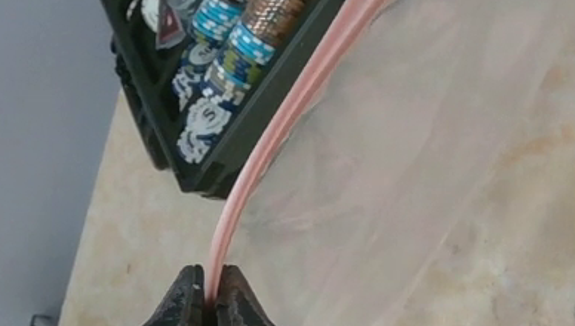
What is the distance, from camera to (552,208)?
31.6 cm

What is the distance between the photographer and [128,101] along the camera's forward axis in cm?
62.5

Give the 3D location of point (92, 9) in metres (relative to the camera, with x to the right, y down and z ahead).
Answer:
(-0.224, -0.176, 0.724)

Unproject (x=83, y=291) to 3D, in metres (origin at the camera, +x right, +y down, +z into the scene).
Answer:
(-0.213, 0.134, 0.647)

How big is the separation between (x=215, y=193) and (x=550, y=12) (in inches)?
9.57

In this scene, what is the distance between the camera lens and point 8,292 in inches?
27.40

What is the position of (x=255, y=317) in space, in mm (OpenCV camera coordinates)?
(-6, 26, 108)

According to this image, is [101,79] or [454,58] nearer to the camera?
[454,58]

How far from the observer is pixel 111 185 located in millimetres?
653

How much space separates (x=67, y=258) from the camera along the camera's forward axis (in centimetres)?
73.6

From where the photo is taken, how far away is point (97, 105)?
0.74m

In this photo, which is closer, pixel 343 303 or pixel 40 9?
pixel 343 303

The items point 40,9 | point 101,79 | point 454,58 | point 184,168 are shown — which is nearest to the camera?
point 454,58

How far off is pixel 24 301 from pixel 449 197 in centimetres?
54.5

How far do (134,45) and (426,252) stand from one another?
1.120 feet

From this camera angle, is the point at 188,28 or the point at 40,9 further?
the point at 40,9

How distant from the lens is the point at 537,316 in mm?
308

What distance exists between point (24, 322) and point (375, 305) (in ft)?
1.65

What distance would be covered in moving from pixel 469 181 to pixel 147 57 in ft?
1.06

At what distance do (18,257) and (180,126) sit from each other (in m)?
0.34

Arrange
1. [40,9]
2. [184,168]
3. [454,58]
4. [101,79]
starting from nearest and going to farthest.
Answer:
[454,58], [184,168], [40,9], [101,79]

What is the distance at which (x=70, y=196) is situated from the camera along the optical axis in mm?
729

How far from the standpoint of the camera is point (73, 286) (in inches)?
26.34
